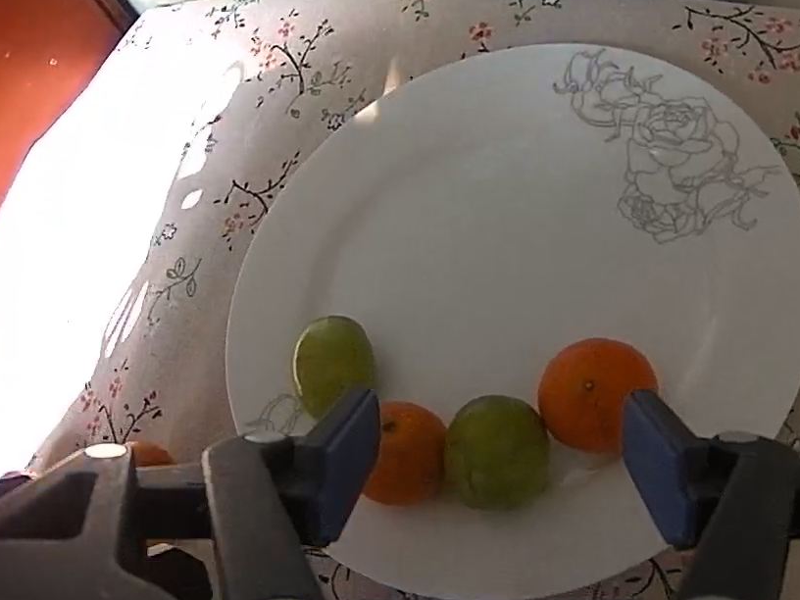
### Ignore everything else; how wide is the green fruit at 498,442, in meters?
0.029 m

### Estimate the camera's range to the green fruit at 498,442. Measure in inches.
7.5 in

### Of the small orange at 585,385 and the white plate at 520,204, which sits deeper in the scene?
the white plate

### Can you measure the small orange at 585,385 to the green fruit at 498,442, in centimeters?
2.8 cm

